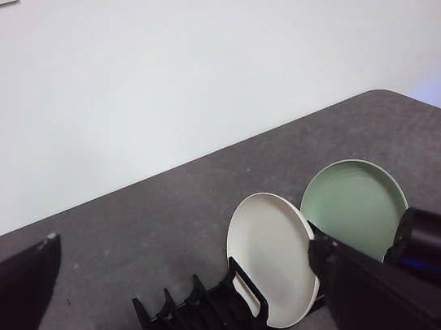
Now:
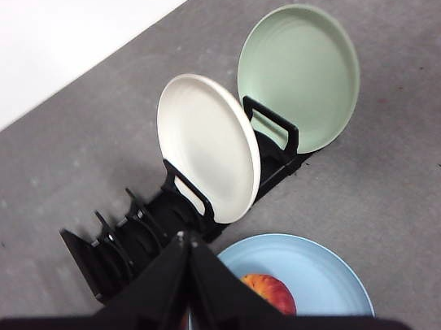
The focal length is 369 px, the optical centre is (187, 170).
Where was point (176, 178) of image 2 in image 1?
[236, 276]
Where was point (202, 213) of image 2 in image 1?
[255, 314]
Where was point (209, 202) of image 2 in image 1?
[267, 304]
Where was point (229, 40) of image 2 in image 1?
[293, 172]
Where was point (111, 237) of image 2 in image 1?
[170, 316]
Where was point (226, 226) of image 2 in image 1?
out of view
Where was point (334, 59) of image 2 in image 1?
[389, 208]
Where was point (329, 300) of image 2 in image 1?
out of view
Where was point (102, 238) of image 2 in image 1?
[161, 315]
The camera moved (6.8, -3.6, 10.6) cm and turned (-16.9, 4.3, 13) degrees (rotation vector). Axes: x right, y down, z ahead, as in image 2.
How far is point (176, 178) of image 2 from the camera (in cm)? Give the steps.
In image 1: (236, 276)
Lens distortion: small
Without the rotation = (236, 276) rotated by (16.9, -4.3, -13) degrees = (216, 155)
Parallax in x = 216 - 176 = 40 px
Pixels from centre = 216 - 187 = 29 px
Depth = (focal length * move right - pixels from centre * move ahead) / parallax = (369 * 6.8 - 29 * 10.6) / 40 = (2509.2 - 307.4) / 40 = 2201.8 / 40 = 55.0 cm
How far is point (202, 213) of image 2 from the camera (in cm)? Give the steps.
In image 1: (255, 314)
Lens distortion: small
Without the rotation = (255, 314) rotated by (16.9, -4.3, -13) degrees = (240, 184)
Parallax in x = 240 - 202 = 38 px
Pixels from centre = 240 - 187 = 53 px
Depth = (focal length * move right - pixels from centre * move ahead) / parallax = (369 * 6.8 - 53 * 10.6) / 38 = (2509.2 - 561.8) / 38 = 1947.4 / 38 = 51.2 cm
